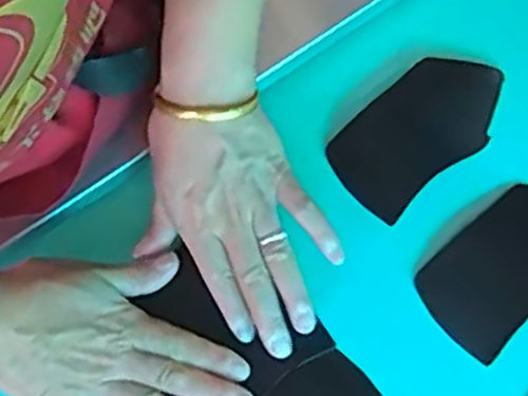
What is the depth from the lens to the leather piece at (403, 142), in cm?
50.3
